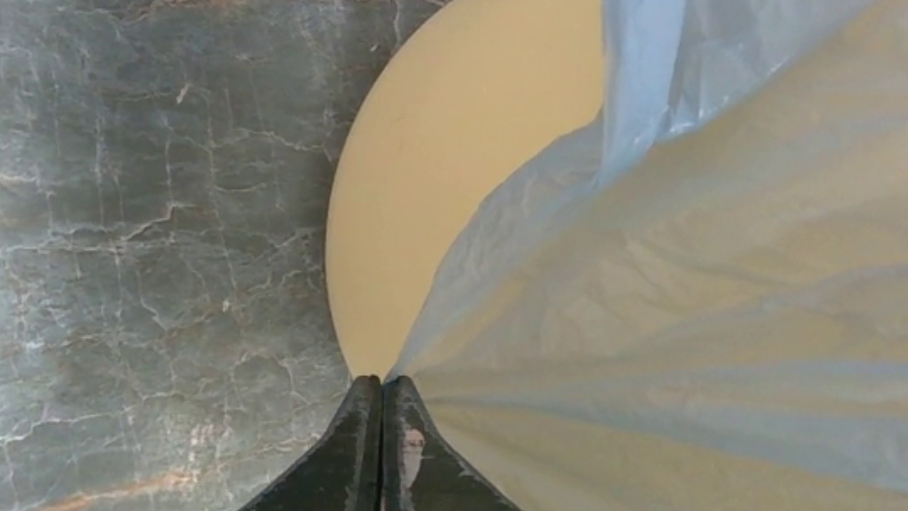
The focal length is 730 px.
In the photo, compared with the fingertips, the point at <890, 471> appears lower.
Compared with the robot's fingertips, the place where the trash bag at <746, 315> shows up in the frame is higher.
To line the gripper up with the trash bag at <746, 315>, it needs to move 12.5 centimetres right.
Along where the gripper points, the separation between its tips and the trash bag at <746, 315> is 7.4 centimetres.
